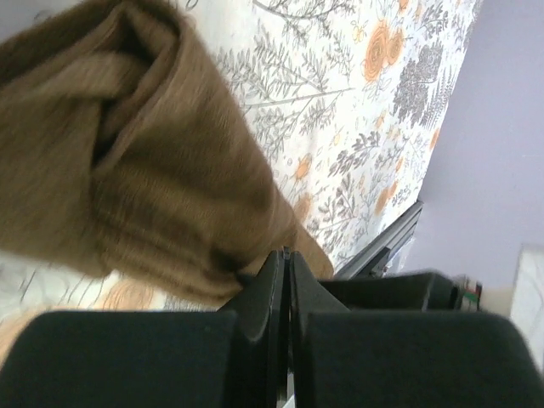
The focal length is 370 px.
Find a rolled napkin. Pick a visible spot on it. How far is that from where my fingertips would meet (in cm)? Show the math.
Where the fingertips would meet: at (287, 254), depth ~ 14.9 cm
Rolled napkin: at (143, 153), depth ~ 12.2 cm
Ahead = object depth - fingertip depth = 12.2 - 14.9 = -2.7 cm
Right of the fingertips ~ -4.8 cm
Down from the fingertips ~ -3.7 cm
Straight-line distance = sqrt(ahead**2 + right**2 + down**2) = sqrt((-2.7)**2 + (-4.8)**2 + (-3.7)**2) = 6.6 cm
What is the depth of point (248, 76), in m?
0.178
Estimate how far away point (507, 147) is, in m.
0.640
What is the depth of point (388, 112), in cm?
36.9
